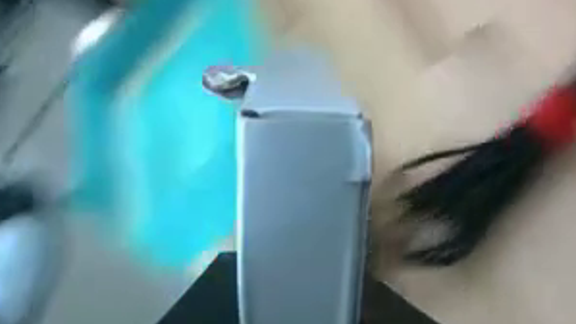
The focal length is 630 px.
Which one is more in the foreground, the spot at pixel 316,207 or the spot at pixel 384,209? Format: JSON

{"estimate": "spot at pixel 316,207"}

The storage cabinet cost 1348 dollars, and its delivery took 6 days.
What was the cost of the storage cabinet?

The storage cabinet cost 1348 dollars.

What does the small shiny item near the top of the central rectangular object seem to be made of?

It seems to be made of metal, or of something with a metallic finish.

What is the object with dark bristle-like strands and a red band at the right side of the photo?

Apparently a brush

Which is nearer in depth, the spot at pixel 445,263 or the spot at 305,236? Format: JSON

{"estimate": "spot at 305,236"}

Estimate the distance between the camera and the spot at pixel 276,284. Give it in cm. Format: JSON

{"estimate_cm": 7.4}

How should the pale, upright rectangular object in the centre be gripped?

Gently, by its opposite sides

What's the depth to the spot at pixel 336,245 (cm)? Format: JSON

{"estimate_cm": 7.4}

